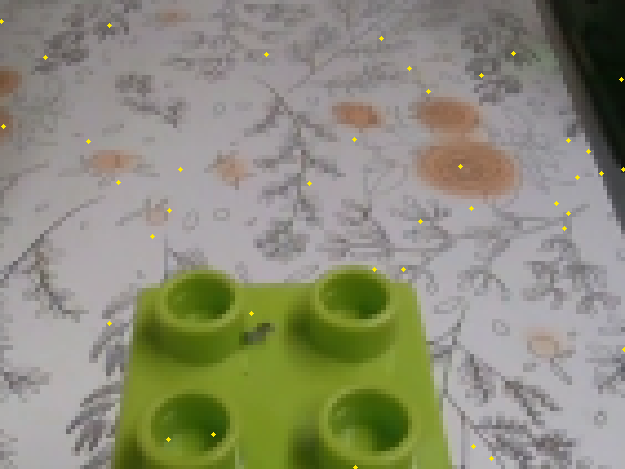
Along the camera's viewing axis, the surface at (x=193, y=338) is 3.3 inches out.
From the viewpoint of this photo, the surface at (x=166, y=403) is 3.0 inches away.
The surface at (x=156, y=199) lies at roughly 11.3 inches from the camera.
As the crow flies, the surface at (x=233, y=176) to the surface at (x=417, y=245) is 3.0 inches.
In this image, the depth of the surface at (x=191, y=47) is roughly 15.2 inches.
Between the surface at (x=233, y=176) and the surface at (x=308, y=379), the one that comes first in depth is the surface at (x=308, y=379).
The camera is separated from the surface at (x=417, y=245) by 10.7 inches.
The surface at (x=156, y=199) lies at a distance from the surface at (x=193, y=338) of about 8.2 inches.
